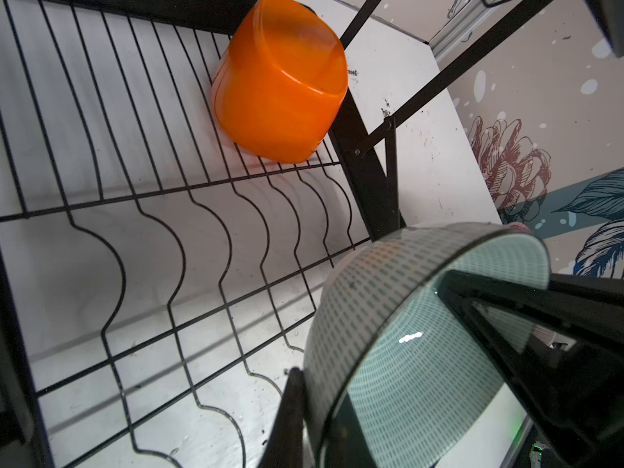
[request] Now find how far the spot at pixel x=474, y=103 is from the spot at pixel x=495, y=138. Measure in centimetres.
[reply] The distance is about 9.9 centimetres.
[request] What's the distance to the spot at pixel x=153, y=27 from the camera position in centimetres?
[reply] The depth is 22.8 centimetres.
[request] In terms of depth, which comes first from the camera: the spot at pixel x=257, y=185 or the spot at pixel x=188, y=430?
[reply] It's the spot at pixel x=188, y=430.
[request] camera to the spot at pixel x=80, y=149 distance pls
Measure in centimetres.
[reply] The camera is 17.6 centimetres from the spot at pixel x=80, y=149.
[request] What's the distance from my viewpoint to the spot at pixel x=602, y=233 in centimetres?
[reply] 50.2 centimetres or so.
